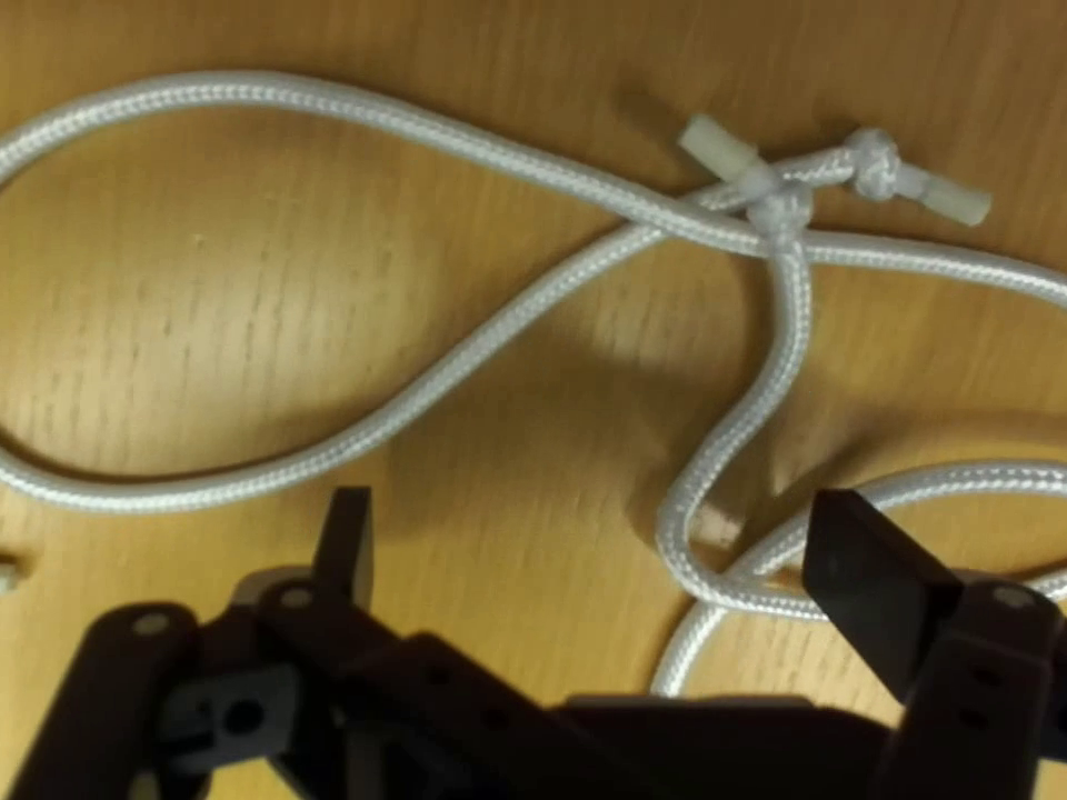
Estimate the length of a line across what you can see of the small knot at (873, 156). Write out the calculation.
True span ≈ 1.4 cm
Opposite edges: (869, 128), (880, 201)
Apparent span = √((880 − 869)² + (201 − 128)²) = 74 px
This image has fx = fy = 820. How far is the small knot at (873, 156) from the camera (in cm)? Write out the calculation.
Depth = focal length × true span ÷ apparent span = 820 × 1.4 ÷ 74 = 15.5 cm
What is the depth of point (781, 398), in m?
0.167
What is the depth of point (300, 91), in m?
0.148
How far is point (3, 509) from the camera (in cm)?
17.2
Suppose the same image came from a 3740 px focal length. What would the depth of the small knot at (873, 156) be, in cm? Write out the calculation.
Depth = focal length × true span ÷ apparent span = 3740 × 1.4 ÷ 74 = 70.8 cm
